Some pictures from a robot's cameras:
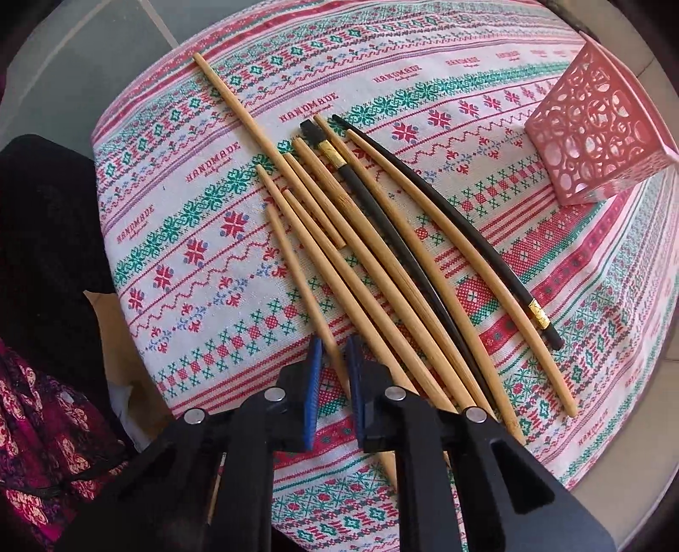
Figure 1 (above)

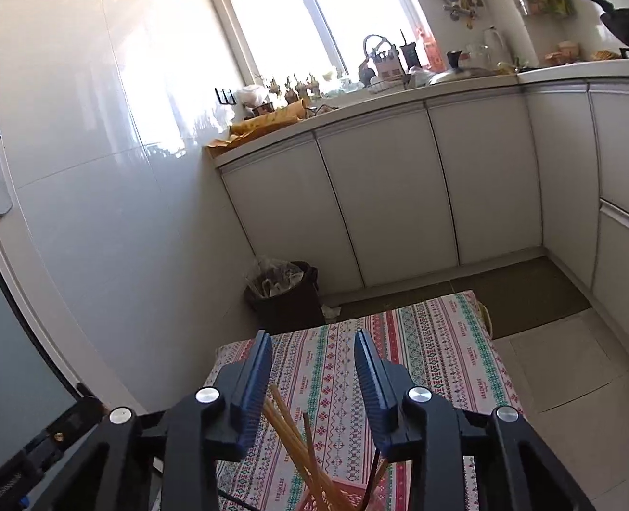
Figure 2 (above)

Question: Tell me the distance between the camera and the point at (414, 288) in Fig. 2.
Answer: 46.7 inches

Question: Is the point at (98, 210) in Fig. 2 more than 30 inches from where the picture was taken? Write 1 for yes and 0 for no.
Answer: 0

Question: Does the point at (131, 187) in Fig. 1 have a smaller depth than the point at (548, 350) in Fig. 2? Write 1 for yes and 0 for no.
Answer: 1

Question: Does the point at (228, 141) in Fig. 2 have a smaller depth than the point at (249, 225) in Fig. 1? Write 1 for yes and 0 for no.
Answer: 0

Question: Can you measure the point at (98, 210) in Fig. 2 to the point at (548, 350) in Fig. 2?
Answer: 50.0 inches

